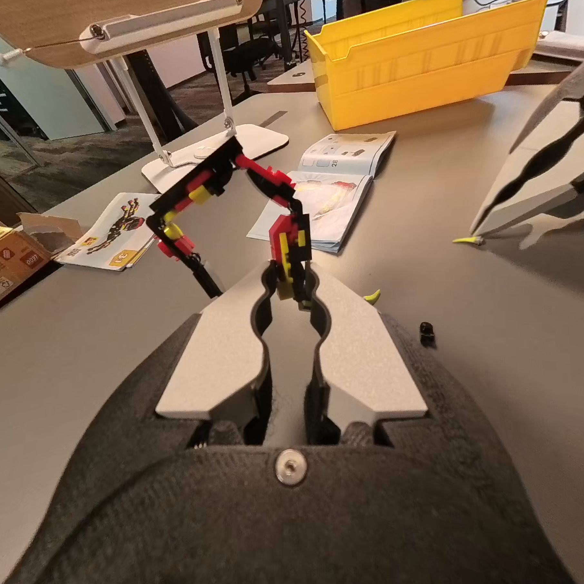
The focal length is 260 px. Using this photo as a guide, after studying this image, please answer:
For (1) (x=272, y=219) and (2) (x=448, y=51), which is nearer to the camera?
(1) (x=272, y=219)

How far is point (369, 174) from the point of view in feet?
1.033

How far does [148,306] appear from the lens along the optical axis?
238 millimetres

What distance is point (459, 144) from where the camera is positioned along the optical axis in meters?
0.333

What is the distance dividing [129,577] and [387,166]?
38.1 centimetres

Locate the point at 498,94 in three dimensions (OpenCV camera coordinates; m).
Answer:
(0.336, -0.320, 0.416)

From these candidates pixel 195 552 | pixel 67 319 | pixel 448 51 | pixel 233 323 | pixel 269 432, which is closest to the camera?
pixel 195 552

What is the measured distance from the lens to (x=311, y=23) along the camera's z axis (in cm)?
487.1

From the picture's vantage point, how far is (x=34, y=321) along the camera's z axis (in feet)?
0.821

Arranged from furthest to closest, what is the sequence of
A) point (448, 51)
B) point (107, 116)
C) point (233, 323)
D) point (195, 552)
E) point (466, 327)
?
point (107, 116) > point (448, 51) > point (466, 327) > point (233, 323) > point (195, 552)

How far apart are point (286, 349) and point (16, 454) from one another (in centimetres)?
18.6

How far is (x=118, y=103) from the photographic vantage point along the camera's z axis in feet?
12.200

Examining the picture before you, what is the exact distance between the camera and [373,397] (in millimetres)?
67

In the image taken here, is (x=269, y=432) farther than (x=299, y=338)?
No

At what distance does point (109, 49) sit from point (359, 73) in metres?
0.307

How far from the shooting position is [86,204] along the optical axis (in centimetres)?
40.2

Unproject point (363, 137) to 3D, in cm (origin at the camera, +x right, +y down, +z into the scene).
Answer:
(10.9, -23.2, 38.7)

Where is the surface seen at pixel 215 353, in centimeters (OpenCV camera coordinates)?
(-2.3, 1.9, 7.9)

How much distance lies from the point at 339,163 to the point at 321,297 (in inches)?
11.15

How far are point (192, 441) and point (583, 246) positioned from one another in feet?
0.971

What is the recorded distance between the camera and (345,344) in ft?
0.272

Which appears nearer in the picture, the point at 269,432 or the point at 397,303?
the point at 269,432

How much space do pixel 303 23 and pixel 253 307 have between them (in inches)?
271.96
